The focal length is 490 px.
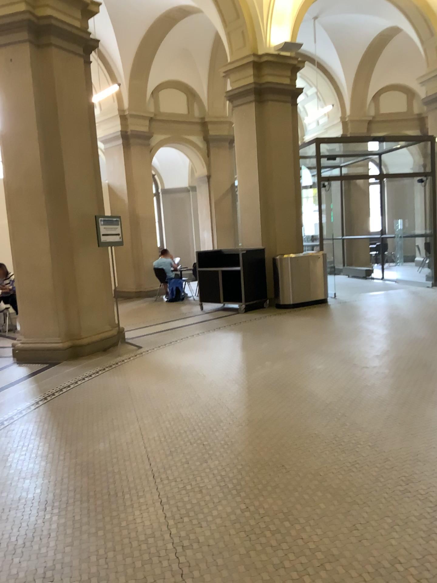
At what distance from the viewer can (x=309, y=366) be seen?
4980mm

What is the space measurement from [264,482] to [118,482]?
88cm

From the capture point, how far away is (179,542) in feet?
7.66

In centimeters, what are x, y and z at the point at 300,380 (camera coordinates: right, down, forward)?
(77, 86, 459)

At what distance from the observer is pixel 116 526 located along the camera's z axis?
2498mm

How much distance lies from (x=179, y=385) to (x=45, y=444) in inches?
59.3

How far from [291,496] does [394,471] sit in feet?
2.17

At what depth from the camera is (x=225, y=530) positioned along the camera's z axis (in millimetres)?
2396

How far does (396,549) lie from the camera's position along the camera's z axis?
7.17ft

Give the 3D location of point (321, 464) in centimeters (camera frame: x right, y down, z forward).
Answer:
(62, 107, 299)

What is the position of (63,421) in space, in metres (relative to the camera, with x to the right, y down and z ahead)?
(-1.28, 1.08, 3.99)

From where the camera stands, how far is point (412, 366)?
4691mm

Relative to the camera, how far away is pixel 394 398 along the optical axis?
13.0 feet

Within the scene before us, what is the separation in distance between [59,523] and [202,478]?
2.73ft

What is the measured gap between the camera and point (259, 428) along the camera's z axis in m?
3.61

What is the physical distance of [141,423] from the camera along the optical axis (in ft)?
12.6
